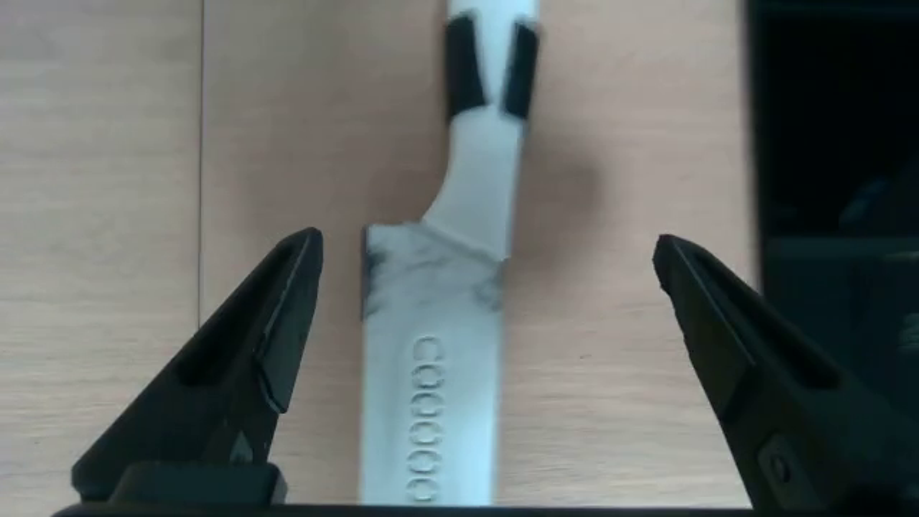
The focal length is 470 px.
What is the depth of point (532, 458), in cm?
16.2
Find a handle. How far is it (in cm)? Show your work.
Position in the image: (493, 38)
Endpoints: (449, 122), (525, 131)
Size in the image = √((525 − 449)² + (131 − 122)²) = 77 px
True size ≈ 2.5 cm
Distance from the camera = focal length × true size / size in the image = 470 × 2.5 / 77 = 15.3 cm
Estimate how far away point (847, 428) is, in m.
0.07
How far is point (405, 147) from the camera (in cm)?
16.9
